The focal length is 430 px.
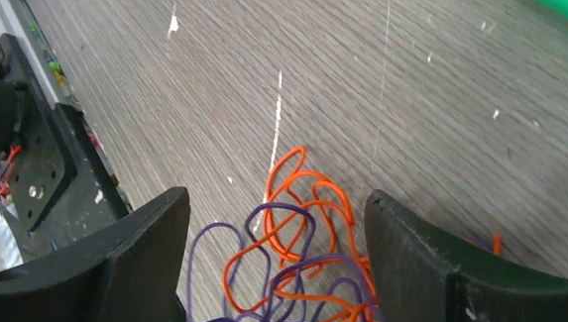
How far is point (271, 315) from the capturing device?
0.649 ft

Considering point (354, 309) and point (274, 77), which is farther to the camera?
point (274, 77)

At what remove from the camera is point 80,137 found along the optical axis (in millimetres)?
316

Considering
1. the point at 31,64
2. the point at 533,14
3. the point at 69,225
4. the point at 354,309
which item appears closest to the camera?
the point at 533,14

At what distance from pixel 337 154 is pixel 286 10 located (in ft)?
0.27

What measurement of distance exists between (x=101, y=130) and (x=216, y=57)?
0.11 meters

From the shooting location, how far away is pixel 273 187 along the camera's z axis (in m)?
0.21

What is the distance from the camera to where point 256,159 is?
0.706 ft

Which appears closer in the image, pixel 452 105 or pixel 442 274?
pixel 442 274

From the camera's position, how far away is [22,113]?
0.34 m

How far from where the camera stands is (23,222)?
0.33 meters

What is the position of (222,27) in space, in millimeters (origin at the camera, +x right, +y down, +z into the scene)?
(-35, -77, 242)

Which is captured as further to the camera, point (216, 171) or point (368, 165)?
point (216, 171)

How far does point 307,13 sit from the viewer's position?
0.21 metres

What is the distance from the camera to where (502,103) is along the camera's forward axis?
0.15 m

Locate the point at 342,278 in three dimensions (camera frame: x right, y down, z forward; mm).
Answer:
(24, 49, 180)

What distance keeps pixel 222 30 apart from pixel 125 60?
91 mm

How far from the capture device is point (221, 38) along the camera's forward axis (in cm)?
24.1

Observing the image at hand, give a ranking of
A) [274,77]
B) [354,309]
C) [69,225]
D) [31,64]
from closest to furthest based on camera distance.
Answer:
1. [354,309]
2. [274,77]
3. [69,225]
4. [31,64]

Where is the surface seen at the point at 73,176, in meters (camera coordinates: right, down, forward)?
(-0.151, 0.011, 0.306)

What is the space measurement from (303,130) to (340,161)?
25 millimetres

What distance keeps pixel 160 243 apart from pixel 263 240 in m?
0.09

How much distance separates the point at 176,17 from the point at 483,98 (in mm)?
191
